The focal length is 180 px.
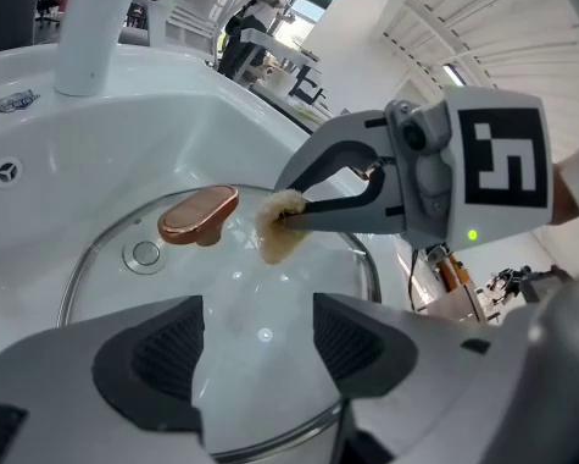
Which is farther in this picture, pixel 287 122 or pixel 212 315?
pixel 287 122

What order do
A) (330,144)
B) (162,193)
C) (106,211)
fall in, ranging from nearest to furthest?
(330,144) → (106,211) → (162,193)

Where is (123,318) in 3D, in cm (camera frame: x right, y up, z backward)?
(-6.0, -3.6, -5.0)

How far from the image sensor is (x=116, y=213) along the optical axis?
18.2cm

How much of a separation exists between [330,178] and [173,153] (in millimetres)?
265

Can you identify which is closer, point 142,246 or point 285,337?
point 142,246

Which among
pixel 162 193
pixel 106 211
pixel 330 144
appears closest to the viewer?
pixel 330 144

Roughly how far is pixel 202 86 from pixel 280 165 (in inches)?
7.43

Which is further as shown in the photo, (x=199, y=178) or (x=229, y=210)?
(x=199, y=178)

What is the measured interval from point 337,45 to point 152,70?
177.12 inches

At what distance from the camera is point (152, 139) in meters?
0.180

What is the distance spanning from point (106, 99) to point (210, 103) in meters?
0.173

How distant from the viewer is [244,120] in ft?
0.833

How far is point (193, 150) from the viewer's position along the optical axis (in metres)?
0.270

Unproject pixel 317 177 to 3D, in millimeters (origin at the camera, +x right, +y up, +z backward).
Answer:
(26, 48, -160)

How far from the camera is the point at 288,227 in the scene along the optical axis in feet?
0.528

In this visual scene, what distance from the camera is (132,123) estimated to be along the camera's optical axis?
0.439 feet

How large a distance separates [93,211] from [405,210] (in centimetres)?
31.9

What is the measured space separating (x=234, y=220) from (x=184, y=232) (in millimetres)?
207

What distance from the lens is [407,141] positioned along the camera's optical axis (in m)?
0.107

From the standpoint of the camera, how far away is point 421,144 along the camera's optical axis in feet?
0.331

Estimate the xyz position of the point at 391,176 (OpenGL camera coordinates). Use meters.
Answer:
(0.076, 0.038, -0.125)

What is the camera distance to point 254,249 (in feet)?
1.001
